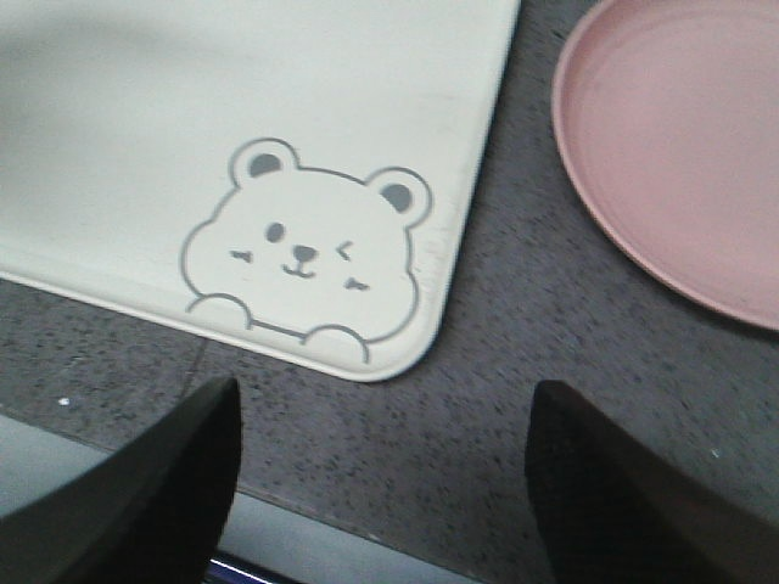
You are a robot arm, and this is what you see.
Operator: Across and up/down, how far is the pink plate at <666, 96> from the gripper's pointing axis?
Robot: right 146 mm, then up 44 mm
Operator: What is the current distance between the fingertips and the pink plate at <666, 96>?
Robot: 270 mm
